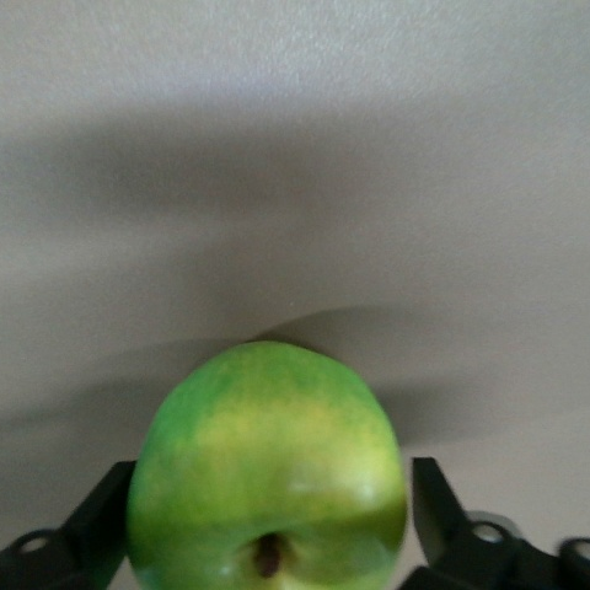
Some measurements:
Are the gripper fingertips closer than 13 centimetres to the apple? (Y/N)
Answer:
Y.
